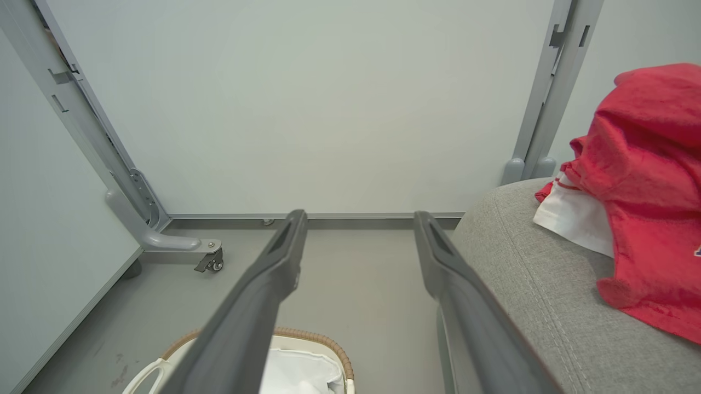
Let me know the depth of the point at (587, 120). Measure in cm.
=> 53.9 centimetres.
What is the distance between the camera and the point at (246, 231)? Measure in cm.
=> The depth is 84.4 centimetres.
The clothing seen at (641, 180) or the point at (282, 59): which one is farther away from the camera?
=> That would be the point at (282, 59).
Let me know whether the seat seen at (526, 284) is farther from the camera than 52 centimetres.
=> nope
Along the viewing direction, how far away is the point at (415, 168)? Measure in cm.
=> Around 64.8 centimetres.
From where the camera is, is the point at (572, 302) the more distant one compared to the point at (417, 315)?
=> nope
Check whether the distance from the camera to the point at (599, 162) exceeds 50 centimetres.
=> nope
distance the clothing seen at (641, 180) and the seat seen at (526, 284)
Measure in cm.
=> About 12.5 centimetres apart.
